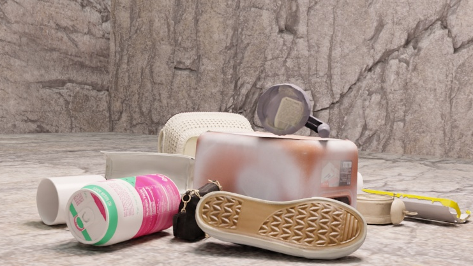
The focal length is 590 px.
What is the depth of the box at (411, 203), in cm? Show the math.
Edges: (363, 192), (458, 205)
True size ≈ 18.6 cm
Size in the image = sqrt((458 - 363)^2 + (205 - 192)^2) = 96 px
Depth = focal length * true size / size in the image = 590 * 18.6 / 96 = 114.3 cm
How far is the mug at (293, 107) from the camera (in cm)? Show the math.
Edges: (261, 125), (329, 125)
True size ≈ 10.8 cm
Size in the image = 329 - 261 = 68 px
Depth = focal length * true size / size in the image = 590 * 10.8 / 68 = 93.7 cm
